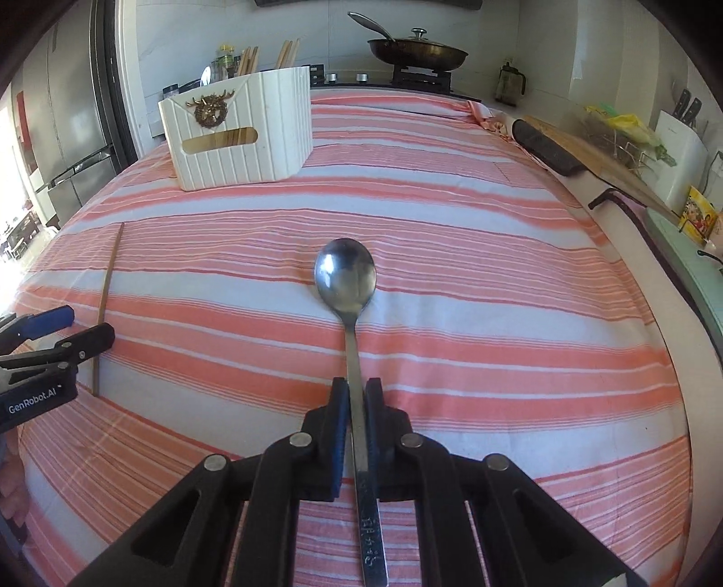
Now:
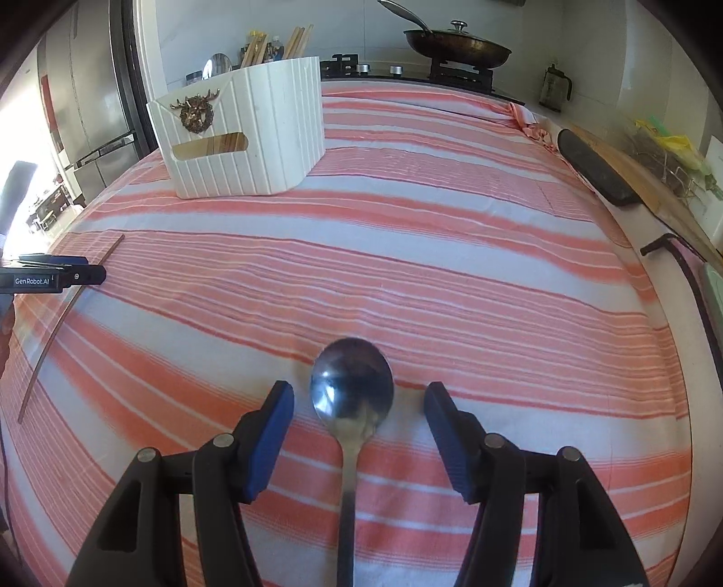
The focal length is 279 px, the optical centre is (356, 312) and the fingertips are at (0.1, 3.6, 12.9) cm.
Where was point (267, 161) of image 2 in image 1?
[273, 152]
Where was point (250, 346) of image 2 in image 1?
[287, 281]
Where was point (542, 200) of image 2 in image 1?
[500, 176]
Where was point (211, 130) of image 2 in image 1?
[223, 125]
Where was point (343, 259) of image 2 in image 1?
[351, 219]
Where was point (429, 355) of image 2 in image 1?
[430, 274]
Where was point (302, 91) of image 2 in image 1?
[300, 95]
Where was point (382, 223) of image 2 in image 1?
[376, 195]
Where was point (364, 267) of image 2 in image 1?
[368, 223]
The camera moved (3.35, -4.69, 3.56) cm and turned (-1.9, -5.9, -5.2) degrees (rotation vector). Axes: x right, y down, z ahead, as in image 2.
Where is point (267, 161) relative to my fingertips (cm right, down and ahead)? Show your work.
Match in image 1: (273, 152)
Lens distortion: large, but it mostly cancels out here
With the camera's turn undone = (273, 152) rotated by (1.9, 5.9, 5.2) degrees = (317, 138)
Disparity in x = 317 - 267 = 50 px
Pixels from centre = 317 - 356 = -39 px
Depth = (focal length * move right - pixels from centre * move ahead) / disparity = (279 * 3.35 - (-39) * 3.56) / 50 = (934.65 - (-138.84)) / 50 = 1073.49 / 50 = 21.5 cm
Right of the camera ~ -8.0 cm
Down from the camera ~ -13.6 cm
From the fingertips = (right, down, depth) - fingertips = (-8.0, -13.6, 21.5) - (0.1, 3.6, 12.9) = (-8.1, -17.2, 8.6) cm
If I closed now, would that point be between the fingertips? no
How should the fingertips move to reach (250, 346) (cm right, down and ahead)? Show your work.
Match in image 1: (287, 281)
Lens distortion: small
With the camera's turn undone = (287, 281) rotated by (1.9, 5.9, 5.2) degrees = (320, 268)
Disparity in y = 268 - 346 = -78 px
Pixels from centre = 268 - 312 = -44 px
Depth = (focal length * move down - pixels from centre * move ahead) / disparity = (279 * (-4.69) - (-44) * 3.56) / (-78) = (-1308.51 - (-156.64)) / (-78) = -1151.87 / (-78) = 14.8 cm
Right of the camera ~ -6.0 cm
Down from the camera ~ 1.9 cm
From the fingertips = (right, down, depth) - fingertips = (-6.0, 1.9, 14.8) - (0.1, 3.6, 12.9) = (-6.1, -1.7, 1.9) cm
If I closed now, would that point be between the fingertips? no
